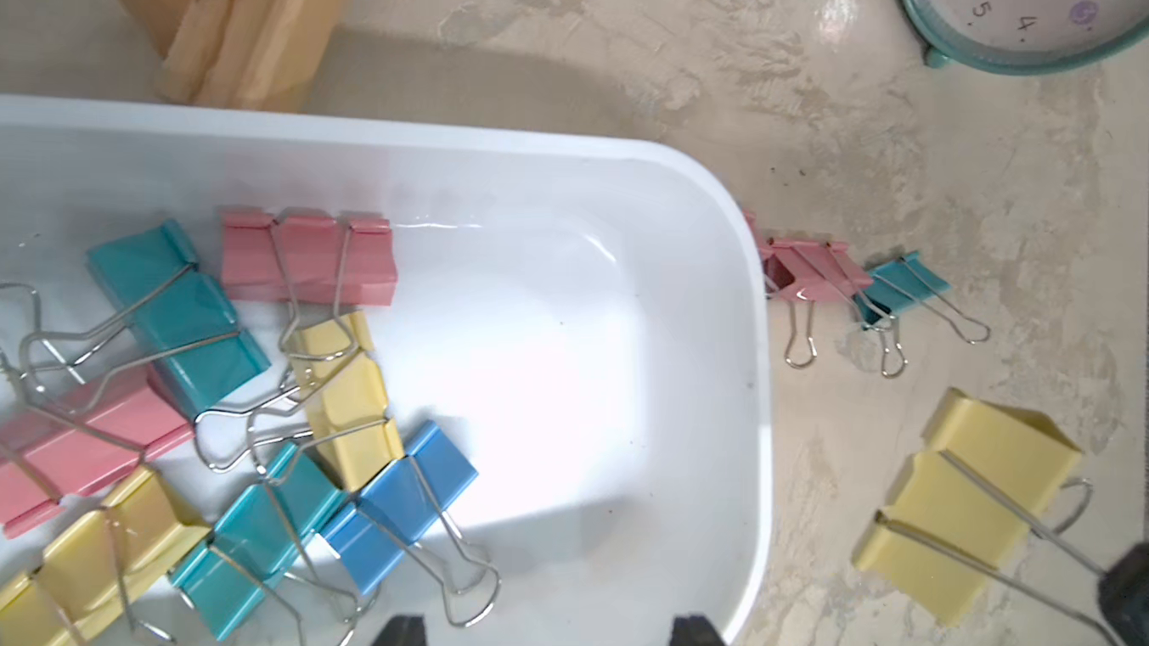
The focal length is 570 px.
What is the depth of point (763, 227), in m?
0.27
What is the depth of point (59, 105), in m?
0.11
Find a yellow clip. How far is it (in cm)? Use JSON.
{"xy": [157, 531], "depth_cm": 16.0}
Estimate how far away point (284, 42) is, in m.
0.13
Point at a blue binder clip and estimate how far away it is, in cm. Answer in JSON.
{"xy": [378, 531], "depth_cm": 18.8}
